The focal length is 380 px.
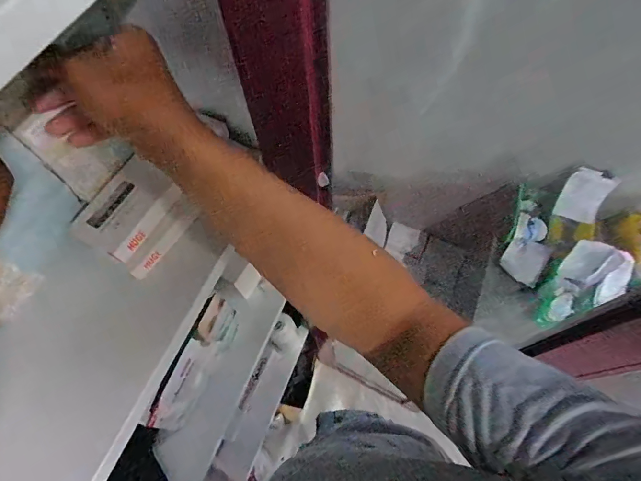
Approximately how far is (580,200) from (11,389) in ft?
4.141

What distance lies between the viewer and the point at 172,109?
0.949ft

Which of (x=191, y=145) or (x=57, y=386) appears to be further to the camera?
(x=57, y=386)

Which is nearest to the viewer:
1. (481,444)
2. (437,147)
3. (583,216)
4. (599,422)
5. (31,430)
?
(599,422)

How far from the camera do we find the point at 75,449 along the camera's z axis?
0.396 metres

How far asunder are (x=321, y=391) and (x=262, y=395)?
0.583 meters

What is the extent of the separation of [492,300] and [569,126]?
50.9cm

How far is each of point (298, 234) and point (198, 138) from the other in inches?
4.45

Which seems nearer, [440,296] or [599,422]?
[599,422]

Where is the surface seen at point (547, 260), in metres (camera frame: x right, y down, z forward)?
(0.586, 0.053, 0.970)

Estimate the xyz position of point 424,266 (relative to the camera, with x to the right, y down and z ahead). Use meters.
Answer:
(0.389, 0.097, 1.402)

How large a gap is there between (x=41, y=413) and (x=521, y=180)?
4.442ft

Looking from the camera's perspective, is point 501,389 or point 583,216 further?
point 583,216

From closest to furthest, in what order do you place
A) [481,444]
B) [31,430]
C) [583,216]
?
[481,444], [31,430], [583,216]

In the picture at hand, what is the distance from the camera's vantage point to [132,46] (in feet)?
0.906

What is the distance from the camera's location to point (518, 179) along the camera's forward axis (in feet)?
4.166

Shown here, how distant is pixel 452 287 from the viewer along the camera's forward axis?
1.256 metres

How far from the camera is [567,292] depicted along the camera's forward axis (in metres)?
0.953

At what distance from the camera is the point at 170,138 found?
0.953 feet

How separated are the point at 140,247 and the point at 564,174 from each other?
3.571 feet

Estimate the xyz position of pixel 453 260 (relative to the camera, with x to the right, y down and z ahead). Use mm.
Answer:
(431, 64, 1217)

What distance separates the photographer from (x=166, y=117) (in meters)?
0.289

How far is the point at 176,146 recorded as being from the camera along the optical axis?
11.44 inches
